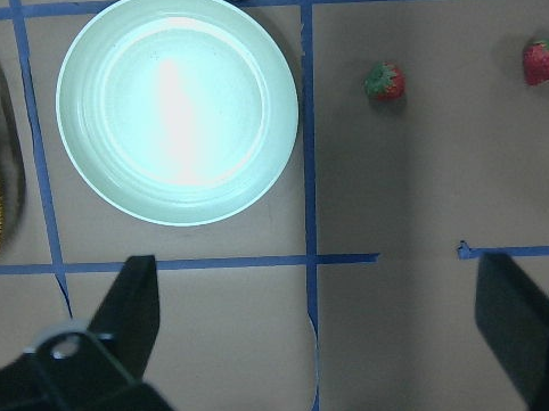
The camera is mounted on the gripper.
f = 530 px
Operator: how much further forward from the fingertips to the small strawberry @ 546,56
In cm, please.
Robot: 28.1 cm
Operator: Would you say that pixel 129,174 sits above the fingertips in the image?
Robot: yes
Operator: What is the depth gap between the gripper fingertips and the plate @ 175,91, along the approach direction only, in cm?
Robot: 29.7 cm
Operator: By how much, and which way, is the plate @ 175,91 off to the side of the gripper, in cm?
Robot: left by 10.4 cm
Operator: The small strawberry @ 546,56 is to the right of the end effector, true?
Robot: yes
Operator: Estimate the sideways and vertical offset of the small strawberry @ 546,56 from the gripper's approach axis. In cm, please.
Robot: right by 19.4 cm, then up by 4.9 cm
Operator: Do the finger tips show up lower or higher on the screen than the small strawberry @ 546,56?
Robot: lower
